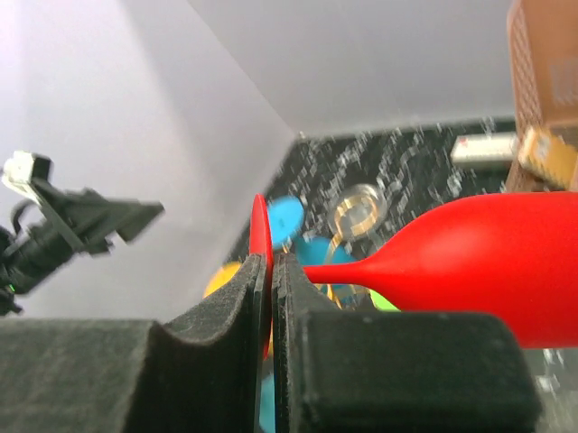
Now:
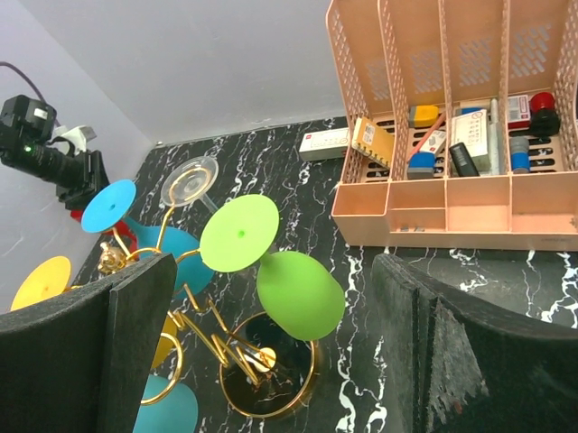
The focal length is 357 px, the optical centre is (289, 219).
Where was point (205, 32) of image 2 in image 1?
[360, 31]
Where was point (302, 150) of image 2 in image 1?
[455, 158]
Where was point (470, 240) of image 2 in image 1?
out of view
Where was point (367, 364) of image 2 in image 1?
hidden
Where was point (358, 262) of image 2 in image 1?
hidden
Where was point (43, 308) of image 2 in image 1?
on the gripper
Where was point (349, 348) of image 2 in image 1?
hidden
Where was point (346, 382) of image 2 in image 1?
hidden
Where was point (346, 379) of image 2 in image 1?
hidden
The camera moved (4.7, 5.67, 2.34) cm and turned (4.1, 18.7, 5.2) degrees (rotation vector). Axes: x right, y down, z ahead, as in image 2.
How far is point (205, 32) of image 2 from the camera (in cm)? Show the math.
Same point in image 1: (360, 31)
Lens distortion: small
Without the rotation = (360, 31) rotated by (-4.1, -18.7, -5.2) degrees = (226, 63)
Parallax in y = 63 − 32 = 31 px
Pixels from centre = 63 − 219 = -156 px
Depth = (focal length × move down − pixels from centre × move ahead) / parallax = (357 × 5.67 − (-156) × 2.34) / 31 = (2024.19 − (-365.04)) / 31 = 2389.23 / 31 = 77.1 cm
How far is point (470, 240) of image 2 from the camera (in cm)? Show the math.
Same point in image 1: out of view, so can't triangulate
Depth ≈ 50.3 cm
